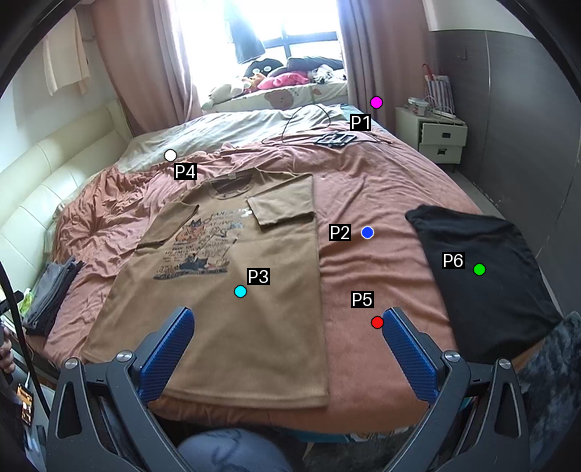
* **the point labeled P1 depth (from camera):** 1.417 metres.
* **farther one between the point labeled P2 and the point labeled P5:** The point labeled P2.
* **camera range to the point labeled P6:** 0.298 metres.
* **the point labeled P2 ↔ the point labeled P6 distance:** 0.241 metres.
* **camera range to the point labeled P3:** 0.398 metres.
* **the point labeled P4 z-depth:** 1.089 metres.
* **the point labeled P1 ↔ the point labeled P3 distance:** 1.740 metres.
